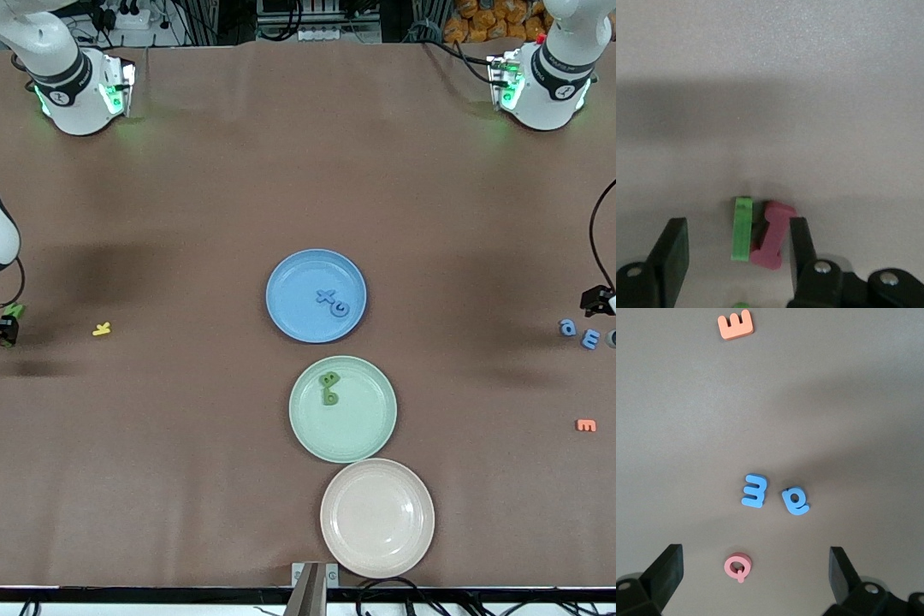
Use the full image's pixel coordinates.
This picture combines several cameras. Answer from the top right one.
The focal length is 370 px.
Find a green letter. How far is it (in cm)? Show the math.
Location: (743, 230)
Endpoints: (740, 260), (744, 197)
Apparent size = sqrt((744 - 740)^2 + (260 - 197)^2) = 63 px
Physical size ≈ 2.8 cm
Distance from the camera = focal length * physical size / apparent size = 370 * 2.8 / 63 = 16.4 cm
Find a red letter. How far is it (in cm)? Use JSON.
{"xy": [771, 235], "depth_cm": 18.0}
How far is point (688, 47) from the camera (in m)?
0.176
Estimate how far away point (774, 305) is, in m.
0.192
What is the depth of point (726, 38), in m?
0.176
